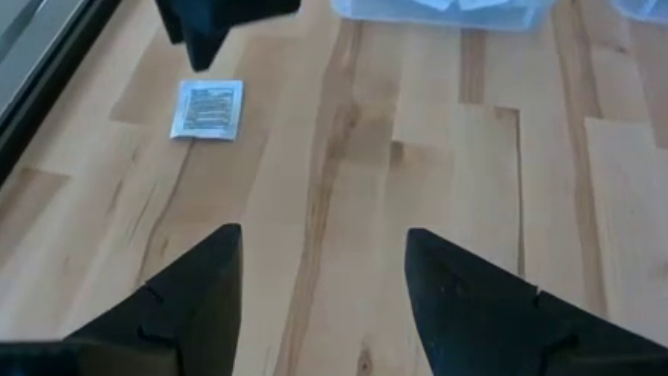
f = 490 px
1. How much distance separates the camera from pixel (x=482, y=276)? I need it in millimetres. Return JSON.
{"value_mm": 84}
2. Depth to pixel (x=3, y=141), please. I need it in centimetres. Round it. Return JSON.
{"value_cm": 34}
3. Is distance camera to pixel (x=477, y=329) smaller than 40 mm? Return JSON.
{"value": false}
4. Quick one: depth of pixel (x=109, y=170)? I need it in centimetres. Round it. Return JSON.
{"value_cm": 34}
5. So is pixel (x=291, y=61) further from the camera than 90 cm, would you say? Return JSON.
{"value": false}
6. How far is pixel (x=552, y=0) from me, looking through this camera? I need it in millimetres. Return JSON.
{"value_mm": 391}
